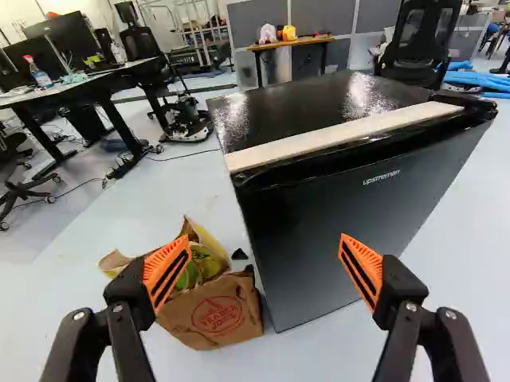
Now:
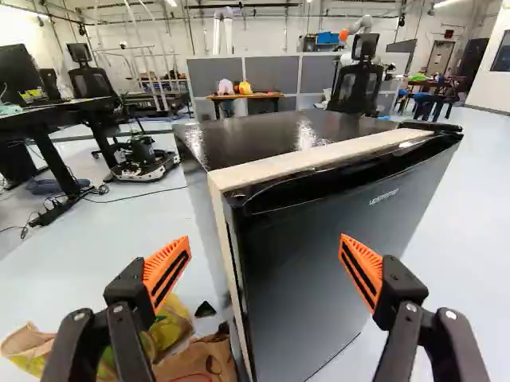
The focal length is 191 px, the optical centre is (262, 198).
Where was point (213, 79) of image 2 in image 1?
[255, 25]
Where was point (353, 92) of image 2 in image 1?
[419, 33]
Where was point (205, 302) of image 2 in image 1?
[240, 249]
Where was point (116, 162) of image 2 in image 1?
[168, 123]
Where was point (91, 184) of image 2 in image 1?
[149, 143]
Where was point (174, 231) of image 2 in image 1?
[216, 188]
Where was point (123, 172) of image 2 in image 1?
[174, 133]
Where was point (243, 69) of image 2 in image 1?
[288, 8]
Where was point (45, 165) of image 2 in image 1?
[112, 125]
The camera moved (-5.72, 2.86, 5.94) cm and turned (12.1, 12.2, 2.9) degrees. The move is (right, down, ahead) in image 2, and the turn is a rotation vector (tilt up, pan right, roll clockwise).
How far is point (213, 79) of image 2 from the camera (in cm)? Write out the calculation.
Match in image 1: (255, 25)
Lens distortion: small
Without the rotation = (255, 25) rotated by (-12.1, -12.2, -2.9) degrees = (210, 85)
Shift in y = 85 - 79 = 6 px, too small to triangulate
Depth ≈ 267.9 cm
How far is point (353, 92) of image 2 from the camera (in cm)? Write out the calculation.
Match in image 1: (419, 33)
Lens distortion: too large to triangulate
Depth ≈ 167.2 cm
